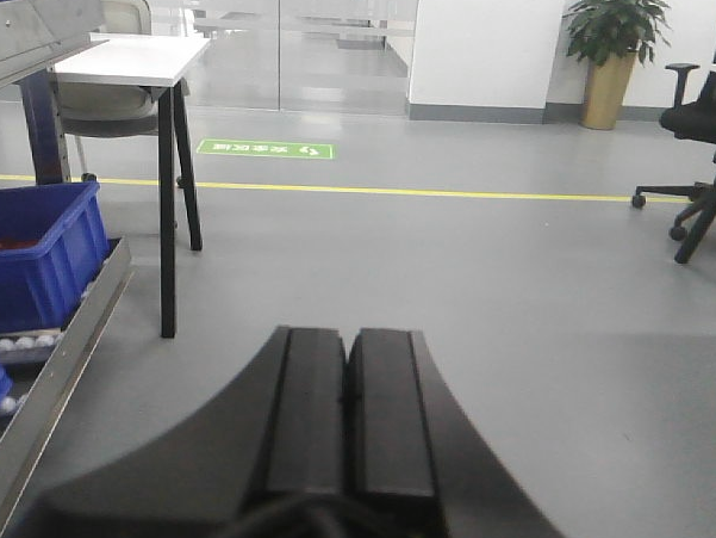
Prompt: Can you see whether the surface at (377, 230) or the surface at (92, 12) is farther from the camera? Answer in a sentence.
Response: Between the surface at (377, 230) and the surface at (92, 12), the one lying at greater depth is the surface at (377, 230).

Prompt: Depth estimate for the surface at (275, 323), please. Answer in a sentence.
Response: The surface at (275, 323) has a depth from the camera of 1.78 meters.

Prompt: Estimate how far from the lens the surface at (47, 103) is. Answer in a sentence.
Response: The camera sees the surface at (47, 103) at a depth of 1.27 meters.

